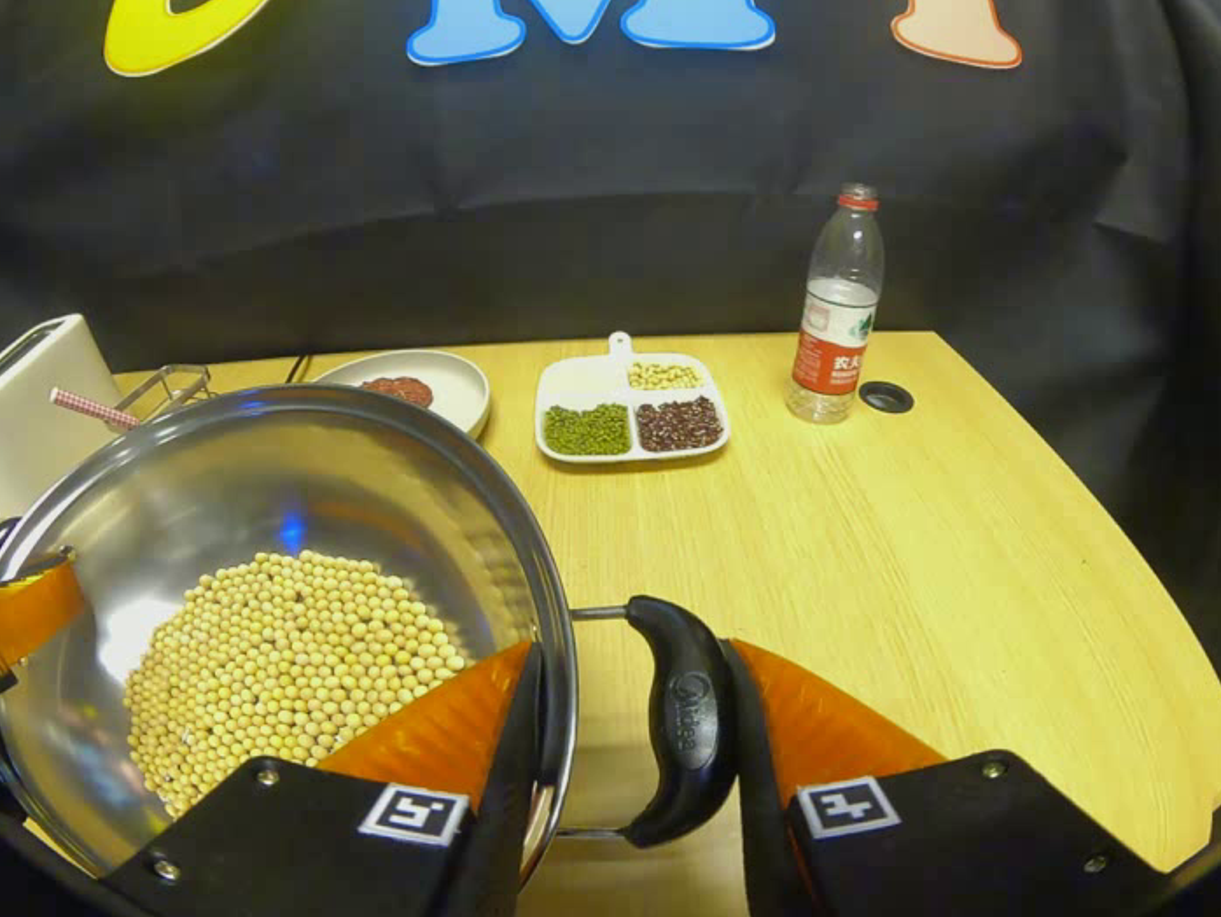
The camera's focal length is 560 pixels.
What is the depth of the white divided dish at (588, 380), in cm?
48.9
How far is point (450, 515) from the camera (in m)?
0.194
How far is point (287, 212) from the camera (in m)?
0.483
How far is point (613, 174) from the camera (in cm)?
49.0
